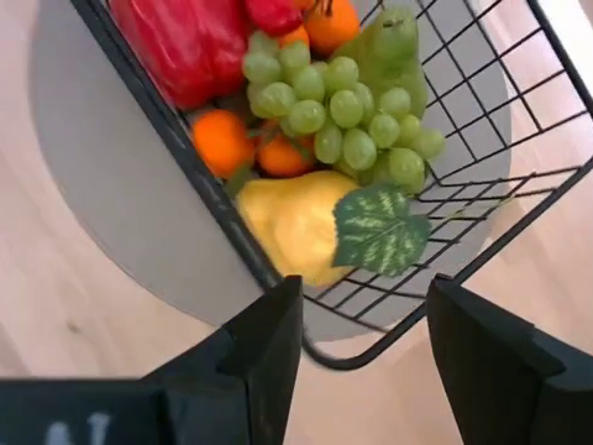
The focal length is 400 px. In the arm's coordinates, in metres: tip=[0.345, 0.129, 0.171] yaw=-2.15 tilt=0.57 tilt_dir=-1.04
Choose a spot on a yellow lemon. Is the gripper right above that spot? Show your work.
Yellow lemon: at (293, 223)
Spot straight below the gripper: (275, 282)
Offset right in the picture ≈ 0.000 m
Offset up in the picture ≈ 0.033 m
Picture right, in the arm's axes = (cos(yaw), sin(yaw)) = (cos(-2.15), sin(-2.15)) = (-0.547, -0.837)
Picture up, in the arm's axes = (-sin(yaw), cos(yaw)) = (0.837, -0.547)
Move = offset right × picture right + offset up × picture up = 0.000 × (-0.547, -0.837) + 0.033 × (0.837, -0.547) = (0.028, -0.018) m
New position = tip + move = (0.345, 0.129) + (0.028, -0.018) = (0.373, 0.111) m
Length of the move = √(0.028² + (-0.018)²) = 0.033 m
Lined up (within 0.02 m)? 0.033 ≥ 0.02, so no
